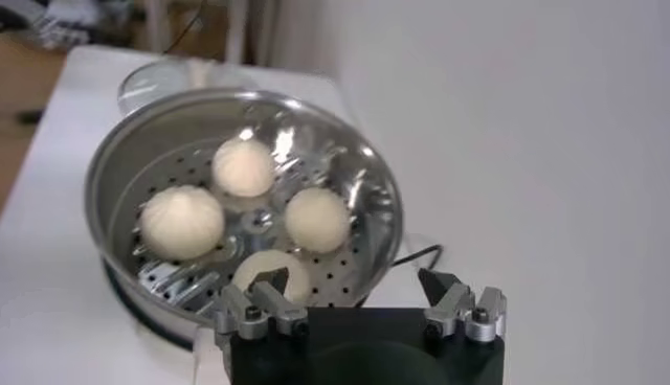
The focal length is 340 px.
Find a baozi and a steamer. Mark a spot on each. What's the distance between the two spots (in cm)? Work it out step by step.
Baozi: pixel (182, 221), depth ≈ 32.2 cm
Steamer: pixel (105, 167), depth ≈ 31.0 cm
Offset across the image ≈ 8.3 cm
Depth offset = 32.2 - 31.0 = 1.2 cm
Distance = √(offset across the image² + depth offset²) = √(8.3² + 1.2²) = 8.4 cm
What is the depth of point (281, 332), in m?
0.15
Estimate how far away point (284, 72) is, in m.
0.85
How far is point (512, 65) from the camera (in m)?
0.42
